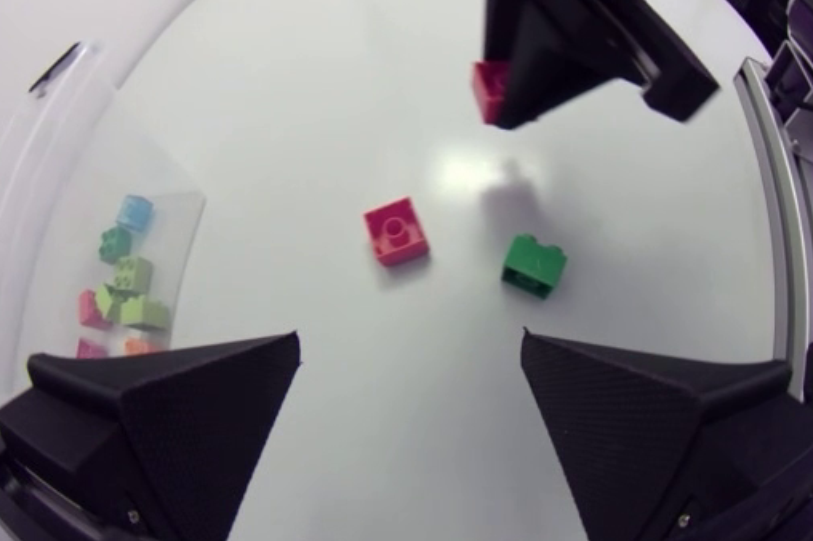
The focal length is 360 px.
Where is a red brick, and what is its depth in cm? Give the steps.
Pixel: (397, 236)
Endpoints: (370, 243), (419, 224)
Apparent span = sqrt((419 - 370)**2 + (243 - 224)**2) = 53 px
Physical span ~ 3.3 cm
Distance from the camera = focal length * physical span / apparent span = 360 * 3.3 / 53 = 22.4 cm
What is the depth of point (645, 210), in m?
0.213
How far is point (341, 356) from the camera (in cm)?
21.9
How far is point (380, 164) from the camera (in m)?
0.263
